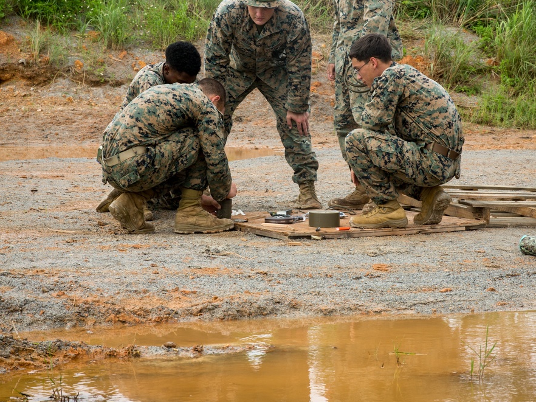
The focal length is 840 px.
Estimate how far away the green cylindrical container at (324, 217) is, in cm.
584.4
